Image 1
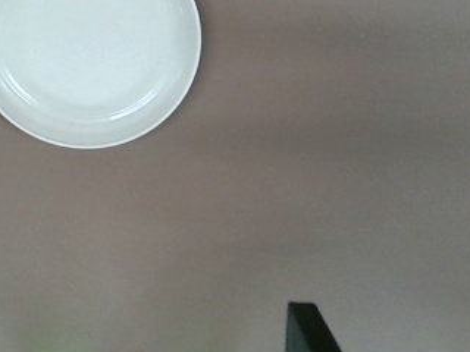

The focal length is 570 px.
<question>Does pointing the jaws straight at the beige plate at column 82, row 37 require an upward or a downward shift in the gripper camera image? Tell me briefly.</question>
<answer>Up in the wrist-cam view.</answer>
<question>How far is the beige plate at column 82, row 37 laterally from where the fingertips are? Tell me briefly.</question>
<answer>Something like 0.056 m to the left.</answer>
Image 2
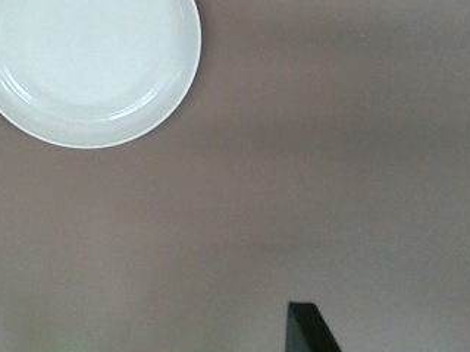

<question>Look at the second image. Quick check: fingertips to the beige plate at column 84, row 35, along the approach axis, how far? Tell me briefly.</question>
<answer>The beige plate at column 84, row 35: 0.350 m.</answer>
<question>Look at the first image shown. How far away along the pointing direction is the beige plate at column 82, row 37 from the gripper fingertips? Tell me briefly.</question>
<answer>Roughly 0.351 m.</answer>
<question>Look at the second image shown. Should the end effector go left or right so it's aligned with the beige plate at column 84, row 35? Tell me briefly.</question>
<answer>left</answer>
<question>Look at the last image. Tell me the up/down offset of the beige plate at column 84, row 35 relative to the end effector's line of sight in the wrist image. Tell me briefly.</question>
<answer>Just 0.083 m up.</answer>
